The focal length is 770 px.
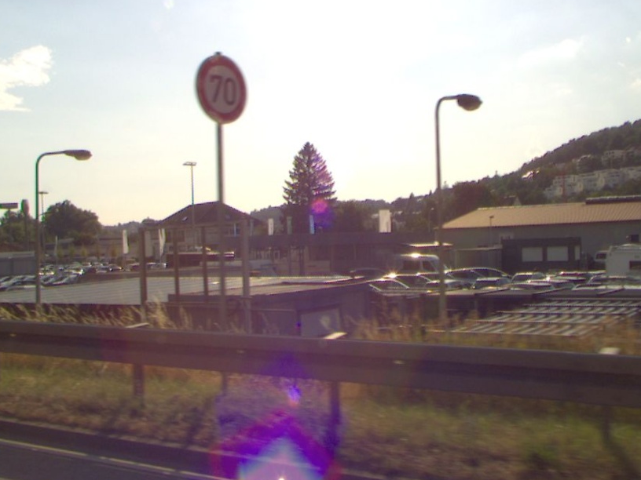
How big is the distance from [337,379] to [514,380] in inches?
49.5

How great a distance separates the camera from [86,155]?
18128 millimetres

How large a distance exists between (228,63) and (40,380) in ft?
12.6

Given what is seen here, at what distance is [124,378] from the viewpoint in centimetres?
840

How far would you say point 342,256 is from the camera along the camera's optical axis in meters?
60.1

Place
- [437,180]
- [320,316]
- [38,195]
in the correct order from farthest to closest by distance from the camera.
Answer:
1. [38,195]
2. [320,316]
3. [437,180]

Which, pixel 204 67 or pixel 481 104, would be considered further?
pixel 481 104

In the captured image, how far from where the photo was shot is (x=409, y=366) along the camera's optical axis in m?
5.32

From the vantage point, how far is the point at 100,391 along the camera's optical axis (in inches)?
273

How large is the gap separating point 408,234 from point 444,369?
58.0 metres

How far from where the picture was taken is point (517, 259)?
223 ft

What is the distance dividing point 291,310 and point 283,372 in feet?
30.9

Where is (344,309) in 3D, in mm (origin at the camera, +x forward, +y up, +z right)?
(16741, -1450, 508)

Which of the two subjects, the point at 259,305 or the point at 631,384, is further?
the point at 259,305

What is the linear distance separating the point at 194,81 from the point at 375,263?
5251 cm

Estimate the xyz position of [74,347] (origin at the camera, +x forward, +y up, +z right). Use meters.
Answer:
(6.83, -0.93, -2.21)

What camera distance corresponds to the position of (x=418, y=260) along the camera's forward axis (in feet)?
189

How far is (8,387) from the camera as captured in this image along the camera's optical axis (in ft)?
25.4

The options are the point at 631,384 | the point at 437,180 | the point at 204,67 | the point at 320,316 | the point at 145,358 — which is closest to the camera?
the point at 631,384

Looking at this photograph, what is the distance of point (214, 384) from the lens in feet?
26.5

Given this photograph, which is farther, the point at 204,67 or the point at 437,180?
the point at 437,180

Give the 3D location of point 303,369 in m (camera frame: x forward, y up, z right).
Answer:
(5.66, -0.92, -0.13)

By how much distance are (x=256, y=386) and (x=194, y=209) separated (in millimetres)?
54690
